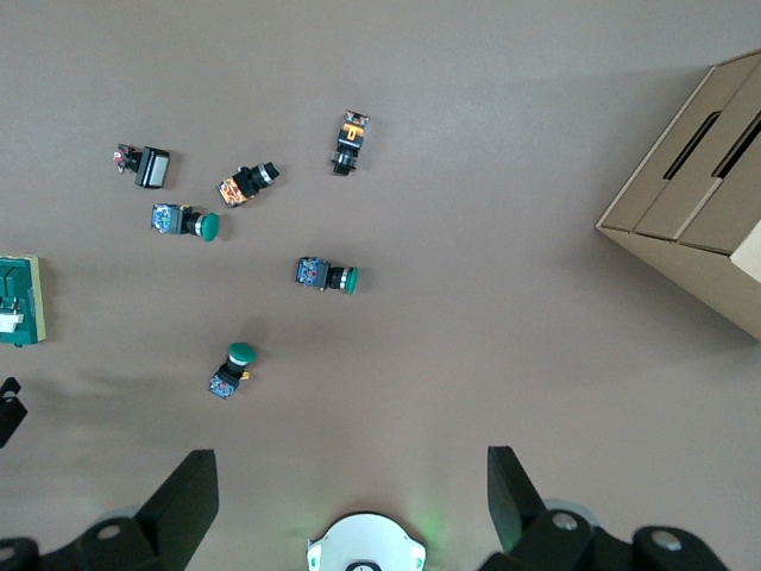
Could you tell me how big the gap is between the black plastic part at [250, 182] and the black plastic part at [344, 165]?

7.1 cm.

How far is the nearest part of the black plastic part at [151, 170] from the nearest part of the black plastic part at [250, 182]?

8.8 cm.

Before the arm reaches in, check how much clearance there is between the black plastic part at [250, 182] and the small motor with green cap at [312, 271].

9.8 cm.

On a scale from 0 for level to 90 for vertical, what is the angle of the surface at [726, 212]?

89°.

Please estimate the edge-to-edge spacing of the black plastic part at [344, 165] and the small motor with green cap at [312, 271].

11.1 cm.

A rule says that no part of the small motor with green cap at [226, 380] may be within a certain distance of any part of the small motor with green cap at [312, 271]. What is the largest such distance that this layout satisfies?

12.1 cm.

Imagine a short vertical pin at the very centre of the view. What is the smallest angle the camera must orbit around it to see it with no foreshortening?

77°.

